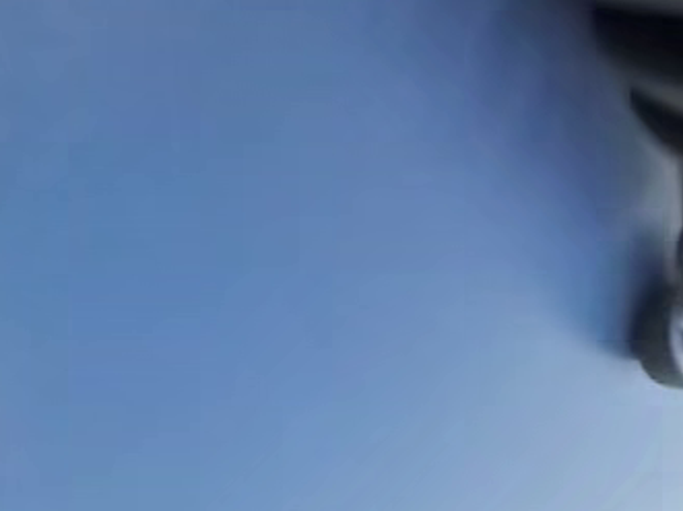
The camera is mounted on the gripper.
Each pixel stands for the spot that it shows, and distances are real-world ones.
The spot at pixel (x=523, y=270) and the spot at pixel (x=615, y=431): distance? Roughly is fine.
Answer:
5 cm.
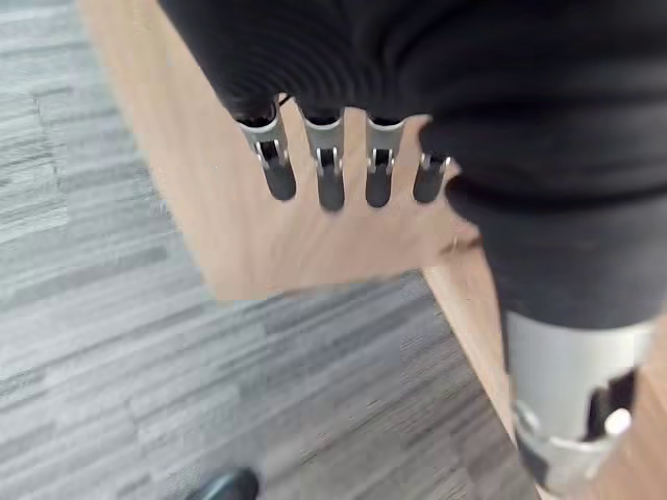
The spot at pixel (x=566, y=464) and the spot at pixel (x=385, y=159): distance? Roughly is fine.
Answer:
14 cm.
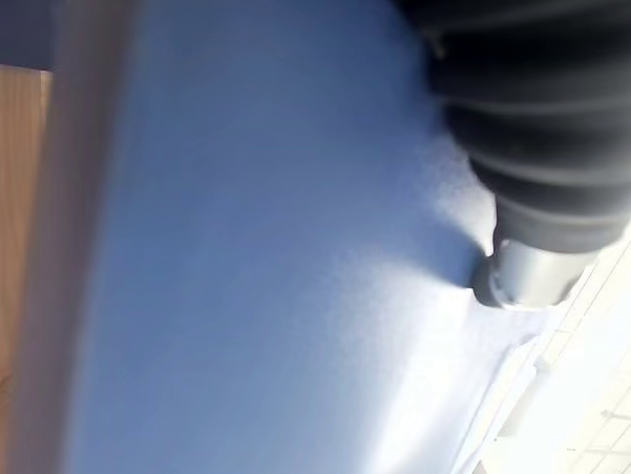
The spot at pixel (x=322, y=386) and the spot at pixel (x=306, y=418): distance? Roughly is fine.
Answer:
1 cm.
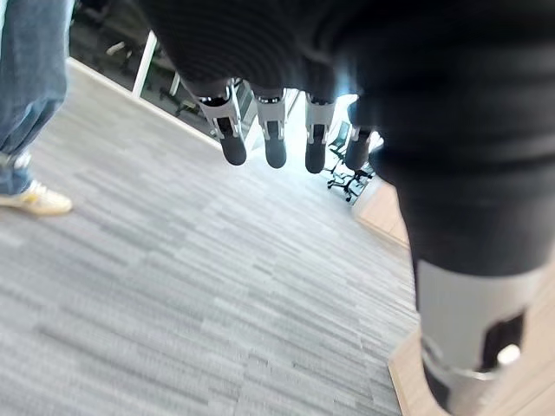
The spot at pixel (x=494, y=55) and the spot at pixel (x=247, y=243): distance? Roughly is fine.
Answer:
140 cm.
